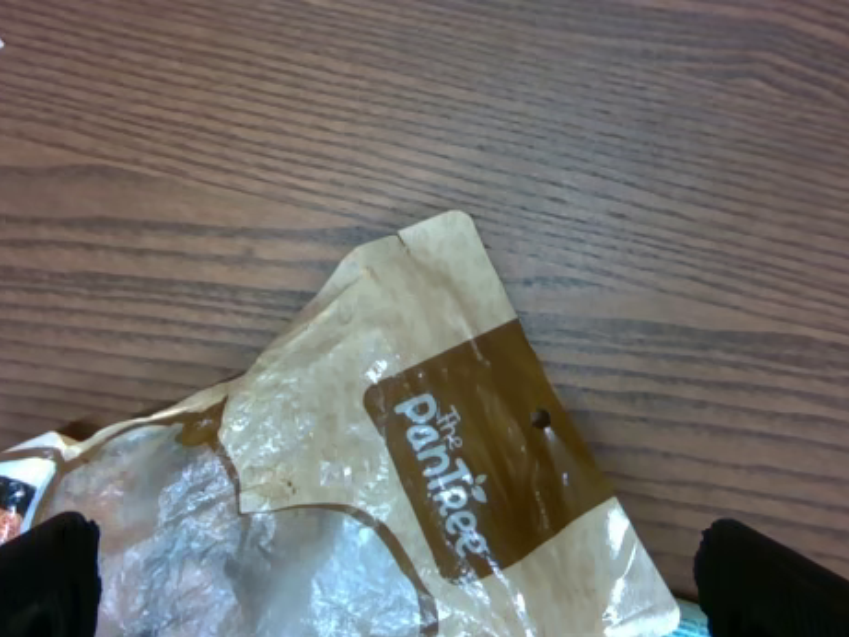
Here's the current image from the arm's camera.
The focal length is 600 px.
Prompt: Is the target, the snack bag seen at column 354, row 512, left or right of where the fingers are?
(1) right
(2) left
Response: 2

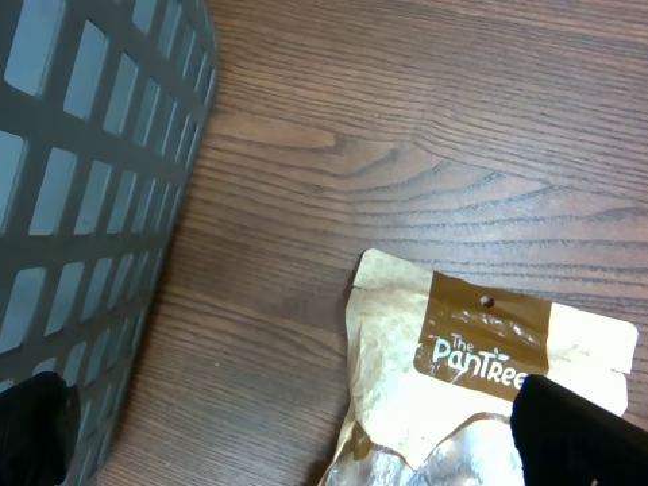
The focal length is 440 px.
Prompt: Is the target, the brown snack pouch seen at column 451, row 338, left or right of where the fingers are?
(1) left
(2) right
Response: 2

